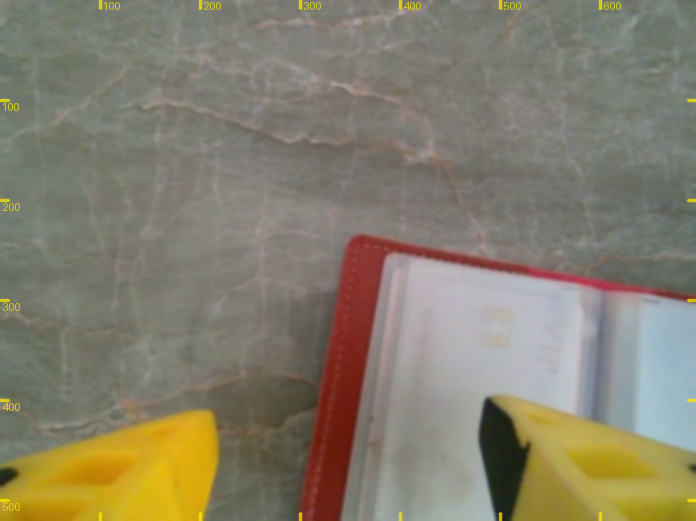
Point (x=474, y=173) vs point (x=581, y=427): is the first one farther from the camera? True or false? True.
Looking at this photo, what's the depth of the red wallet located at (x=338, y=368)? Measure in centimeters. 12.9cm.
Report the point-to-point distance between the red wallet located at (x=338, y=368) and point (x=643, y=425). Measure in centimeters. 9.0cm.
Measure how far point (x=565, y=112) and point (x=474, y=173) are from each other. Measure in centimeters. 4.0cm.
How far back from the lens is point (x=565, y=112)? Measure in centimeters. 14.8cm.
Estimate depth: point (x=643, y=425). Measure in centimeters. 12.3cm.
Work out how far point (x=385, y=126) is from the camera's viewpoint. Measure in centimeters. 14.5cm.
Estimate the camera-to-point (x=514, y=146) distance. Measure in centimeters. 14.5cm.
